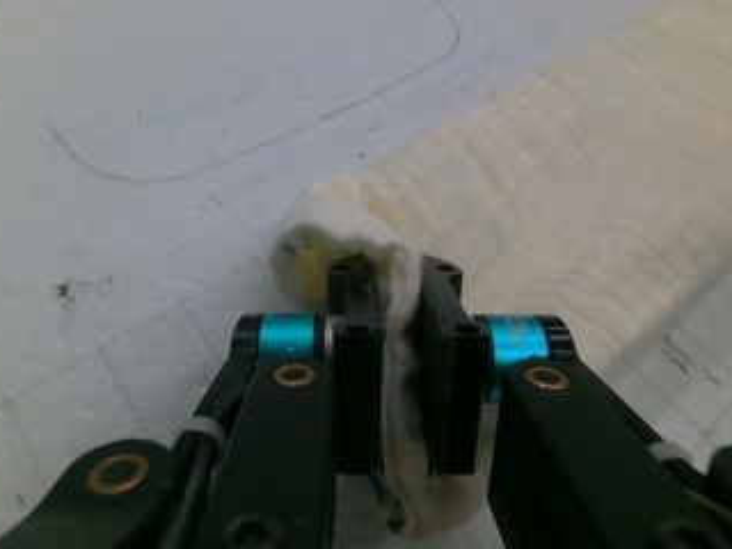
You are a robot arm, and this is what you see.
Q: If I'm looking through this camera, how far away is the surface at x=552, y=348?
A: Seen from the camera, the surface at x=552, y=348 lies at a depth of 3.2 in.
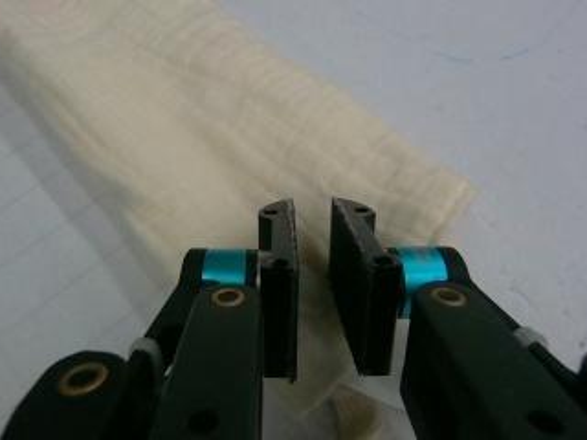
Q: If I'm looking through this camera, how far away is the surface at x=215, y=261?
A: Seen from the camera, the surface at x=215, y=261 lies at a depth of 3.2 in.
